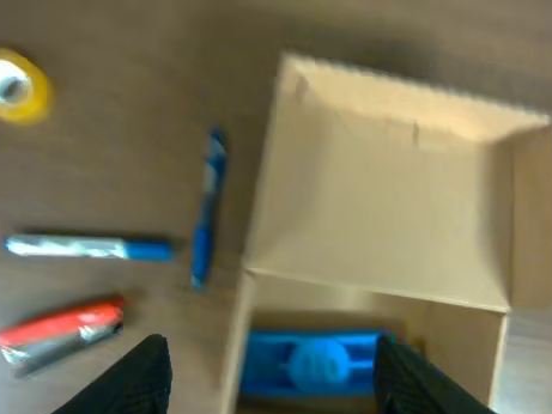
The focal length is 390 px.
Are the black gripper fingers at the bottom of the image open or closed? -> Open
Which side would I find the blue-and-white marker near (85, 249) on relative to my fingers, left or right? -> Left.
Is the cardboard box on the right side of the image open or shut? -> Open
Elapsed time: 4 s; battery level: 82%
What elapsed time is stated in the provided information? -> 4 s
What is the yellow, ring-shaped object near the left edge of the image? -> A roll of tape
